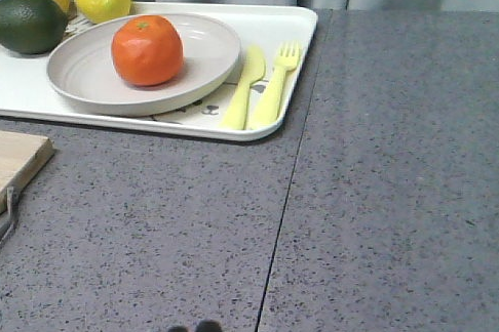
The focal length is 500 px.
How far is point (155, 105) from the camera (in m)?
0.46
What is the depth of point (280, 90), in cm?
48.1
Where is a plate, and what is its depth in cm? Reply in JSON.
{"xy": [81, 72], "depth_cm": 55.6}
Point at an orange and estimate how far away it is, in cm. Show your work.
Location: (147, 46)
Opposite edges: (111, 50), (182, 50)
Span in pixels = 182 - 111 = 71 px
Actual span ≈ 6.9 cm
Depth = focal length * actual span / span in pixels = 500 * 6.9 / 71 = 48.6 cm
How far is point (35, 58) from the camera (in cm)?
59.4
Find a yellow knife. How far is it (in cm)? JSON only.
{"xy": [233, 119], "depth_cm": 45.7}
